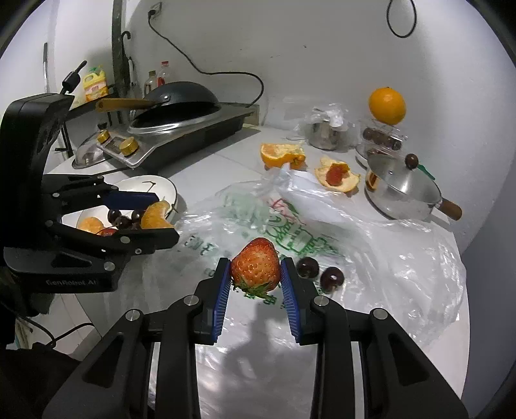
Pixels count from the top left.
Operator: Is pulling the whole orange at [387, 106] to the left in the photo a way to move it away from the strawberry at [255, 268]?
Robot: no
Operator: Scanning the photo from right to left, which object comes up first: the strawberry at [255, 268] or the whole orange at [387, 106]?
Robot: the whole orange
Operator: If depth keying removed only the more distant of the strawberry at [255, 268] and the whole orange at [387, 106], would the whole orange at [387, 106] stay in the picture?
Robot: no
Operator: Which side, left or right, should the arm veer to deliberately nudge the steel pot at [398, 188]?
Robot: right
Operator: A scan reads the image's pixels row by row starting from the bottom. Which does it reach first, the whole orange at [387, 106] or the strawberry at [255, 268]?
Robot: the strawberry
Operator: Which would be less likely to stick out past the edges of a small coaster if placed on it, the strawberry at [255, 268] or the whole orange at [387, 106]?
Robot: the strawberry
